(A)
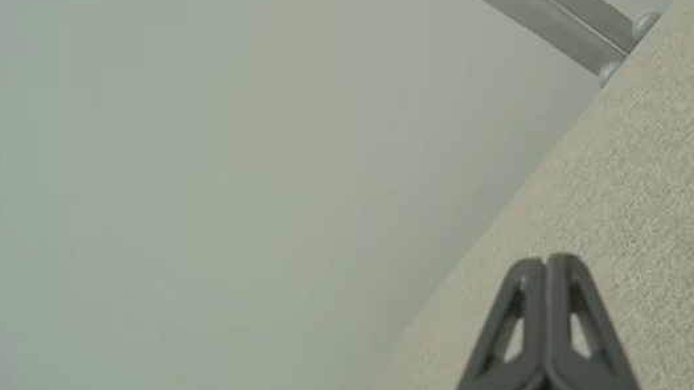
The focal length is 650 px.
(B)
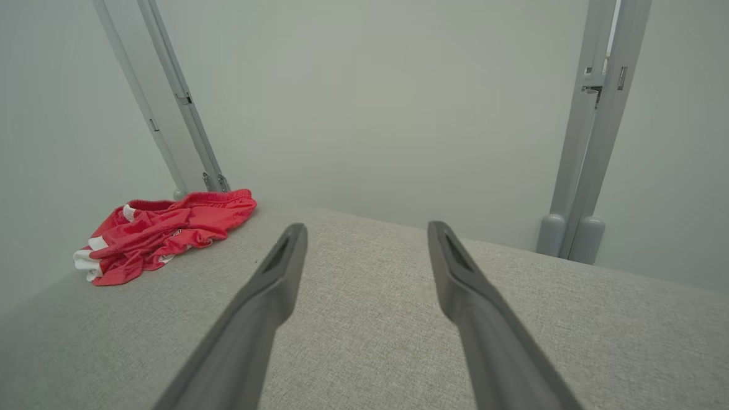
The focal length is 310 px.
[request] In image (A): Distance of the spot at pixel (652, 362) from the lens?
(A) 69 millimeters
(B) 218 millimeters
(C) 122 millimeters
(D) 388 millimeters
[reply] (B)
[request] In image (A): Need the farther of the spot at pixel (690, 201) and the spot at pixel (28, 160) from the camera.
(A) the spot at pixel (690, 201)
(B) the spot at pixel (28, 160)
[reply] (B)
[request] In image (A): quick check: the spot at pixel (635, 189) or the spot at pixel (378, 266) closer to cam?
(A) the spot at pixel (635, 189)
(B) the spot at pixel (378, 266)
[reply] (A)
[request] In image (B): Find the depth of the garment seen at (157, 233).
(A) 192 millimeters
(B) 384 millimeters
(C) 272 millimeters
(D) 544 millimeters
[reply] (B)
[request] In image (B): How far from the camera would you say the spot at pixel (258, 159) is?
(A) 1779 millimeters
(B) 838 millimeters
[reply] (B)
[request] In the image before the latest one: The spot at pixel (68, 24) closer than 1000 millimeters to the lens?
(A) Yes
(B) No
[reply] (A)
